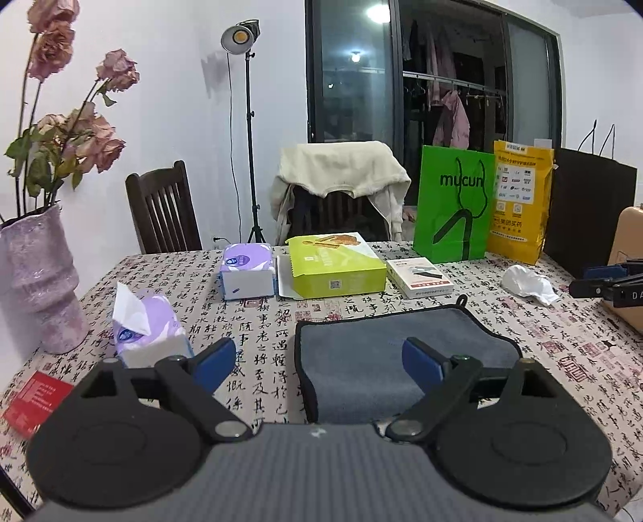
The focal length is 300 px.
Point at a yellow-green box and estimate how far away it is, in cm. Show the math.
Pixel: (331, 265)
Edges: (292, 268), (381, 260)
Size in pixels = √((381 − 292)² + (268 − 260)²) = 89 px
True size ≈ 16.7 cm
Depth = focal length × true size / size in pixels = 300 × 16.7 / 89 = 56.3 cm
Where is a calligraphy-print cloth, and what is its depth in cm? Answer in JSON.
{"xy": [264, 394], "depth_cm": 33.6}
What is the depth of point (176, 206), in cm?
107.4
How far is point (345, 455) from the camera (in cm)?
5.1
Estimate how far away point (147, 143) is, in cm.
85.0
